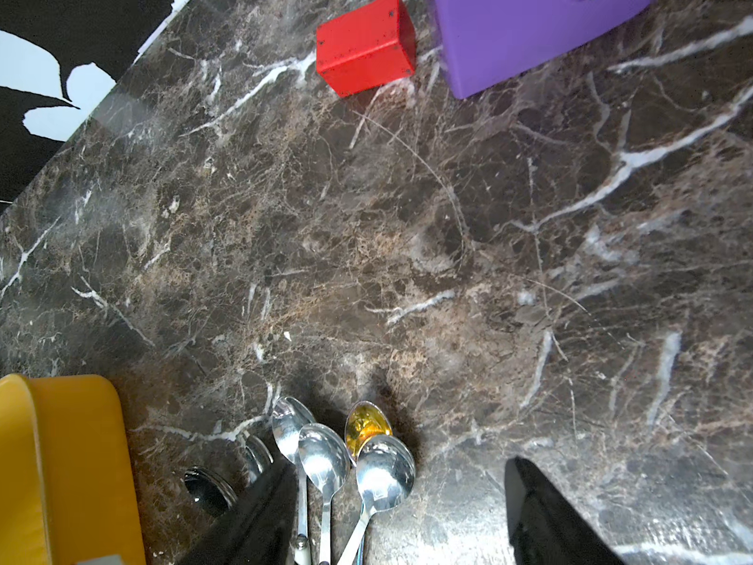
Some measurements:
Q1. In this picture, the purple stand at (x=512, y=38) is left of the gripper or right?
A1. Pretty sure it's right.

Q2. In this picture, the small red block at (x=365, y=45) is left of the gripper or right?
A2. Pretty sure it's left.

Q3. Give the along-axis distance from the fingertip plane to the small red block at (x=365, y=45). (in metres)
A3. Something like 0.168 m.

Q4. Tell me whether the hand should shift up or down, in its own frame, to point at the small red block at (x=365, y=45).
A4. Move the gripper up.

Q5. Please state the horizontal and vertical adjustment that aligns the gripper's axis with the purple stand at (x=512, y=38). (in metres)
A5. You'd move 0.056 m to the right and 0.122 m up.

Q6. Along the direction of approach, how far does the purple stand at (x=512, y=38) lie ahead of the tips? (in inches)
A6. Around 5.2 in to go.

